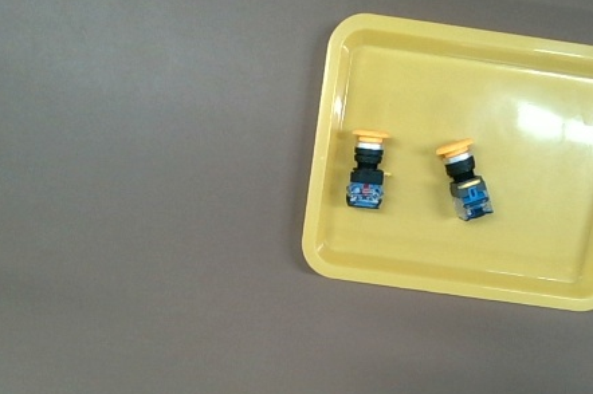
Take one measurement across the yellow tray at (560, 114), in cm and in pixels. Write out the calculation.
Actual size ≈ 26.6 cm
Opposite edges: (462, 294), (500, 33)
Apparent size = √((500 - 462)² + (294 - 33)²) = 264 px
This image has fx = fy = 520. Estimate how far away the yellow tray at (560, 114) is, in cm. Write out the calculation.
Depth = focal length · actual size / apparent size = 520 · 26.6 / 264 = 52.4 cm
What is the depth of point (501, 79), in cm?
53.3
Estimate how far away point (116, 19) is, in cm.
52.7
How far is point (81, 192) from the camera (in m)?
0.557
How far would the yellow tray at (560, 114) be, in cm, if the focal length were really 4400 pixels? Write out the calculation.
Depth = focal length · actual size / apparent size = 4400 · 26.6 / 264 = 443.3 cm
